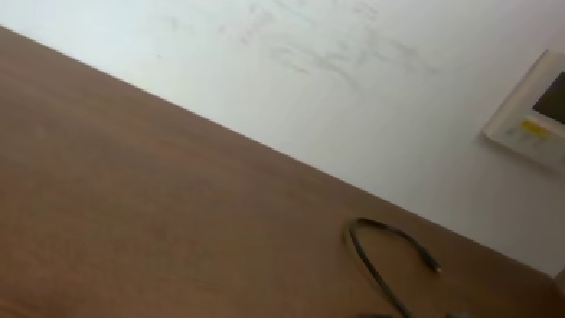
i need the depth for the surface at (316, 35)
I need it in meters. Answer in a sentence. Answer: From the viewpoint of this photo, the surface at (316, 35) is 0.582 meters away.
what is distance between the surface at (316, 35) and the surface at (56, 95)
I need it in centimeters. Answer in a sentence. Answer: Going straight from the surface at (316, 35) to the surface at (56, 95) covers 31.3 centimeters.
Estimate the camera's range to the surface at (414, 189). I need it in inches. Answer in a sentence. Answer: From the viewpoint of this photo, the surface at (414, 189) is 26.9 inches away.
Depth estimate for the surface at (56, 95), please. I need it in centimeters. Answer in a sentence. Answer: The surface at (56, 95) lies at roughly 48.3 centimeters from the camera.
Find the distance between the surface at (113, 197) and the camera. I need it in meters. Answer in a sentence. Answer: The surface at (113, 197) appears at a camera distance of 0.389 meters.
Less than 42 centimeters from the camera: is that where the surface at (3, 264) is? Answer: yes
